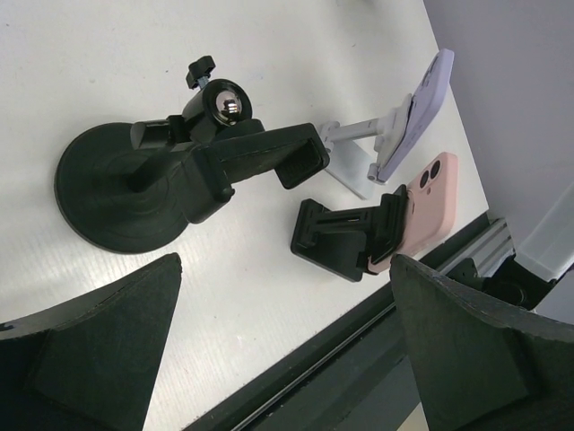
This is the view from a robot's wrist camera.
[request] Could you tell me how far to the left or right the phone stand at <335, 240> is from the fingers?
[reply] 58mm right
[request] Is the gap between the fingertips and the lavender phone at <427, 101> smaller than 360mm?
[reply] Yes
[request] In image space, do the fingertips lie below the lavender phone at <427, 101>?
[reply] Yes
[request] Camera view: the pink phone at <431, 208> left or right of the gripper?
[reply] Right
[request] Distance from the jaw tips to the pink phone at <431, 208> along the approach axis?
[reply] Around 103mm
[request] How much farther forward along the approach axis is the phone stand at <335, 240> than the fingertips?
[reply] Around 173mm
